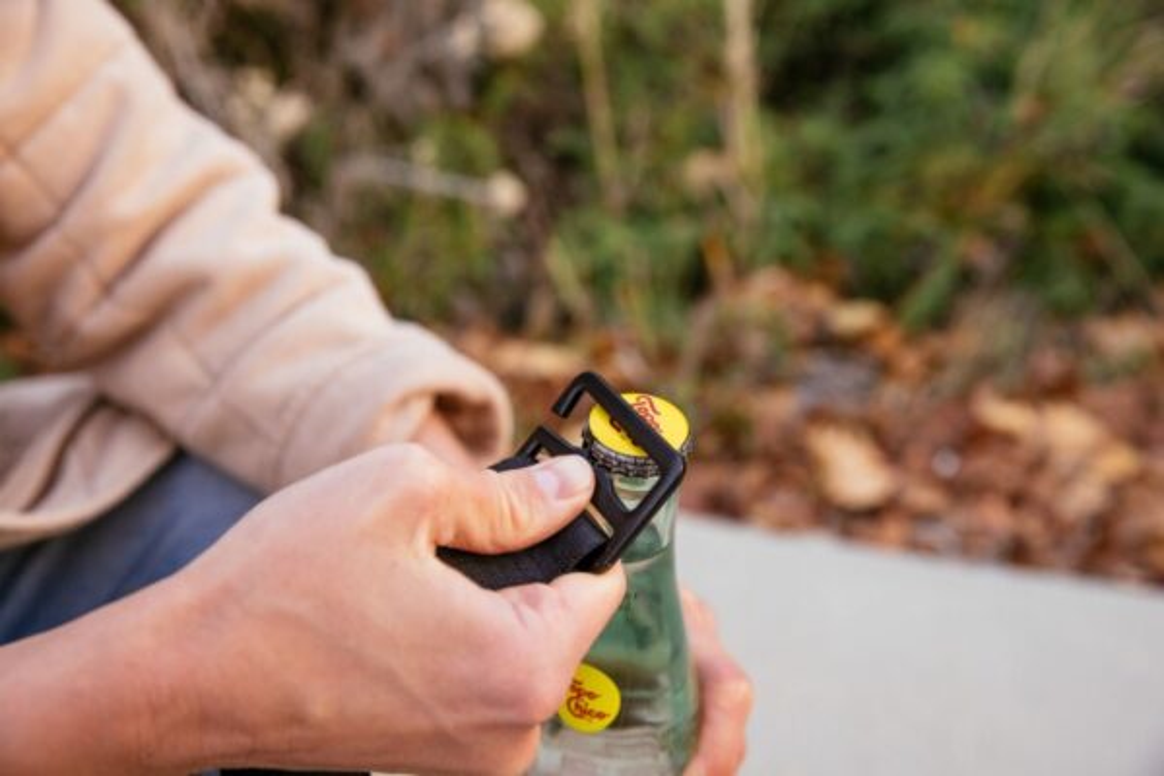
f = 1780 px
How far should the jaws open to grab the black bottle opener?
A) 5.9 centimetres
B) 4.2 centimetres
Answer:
B
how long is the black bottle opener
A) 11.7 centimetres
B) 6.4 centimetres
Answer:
B
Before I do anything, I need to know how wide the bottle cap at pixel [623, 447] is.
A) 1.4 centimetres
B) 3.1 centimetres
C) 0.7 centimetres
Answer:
B
